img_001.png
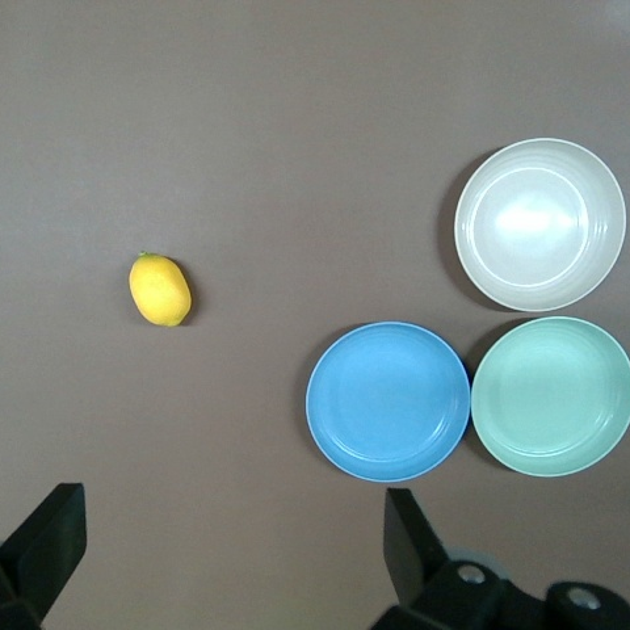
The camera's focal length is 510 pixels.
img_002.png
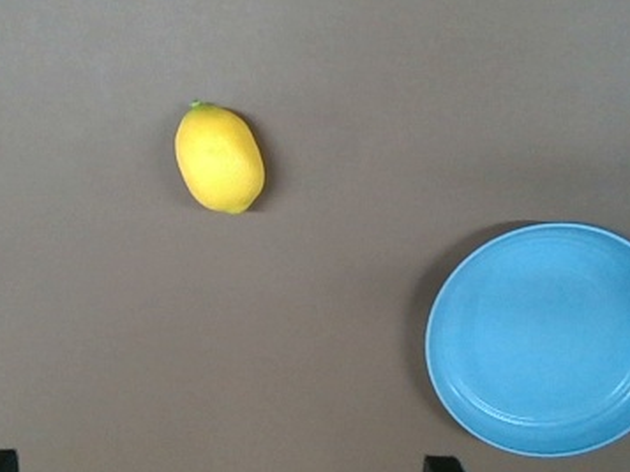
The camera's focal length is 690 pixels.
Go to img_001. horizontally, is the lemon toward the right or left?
left
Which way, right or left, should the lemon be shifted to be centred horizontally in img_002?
right
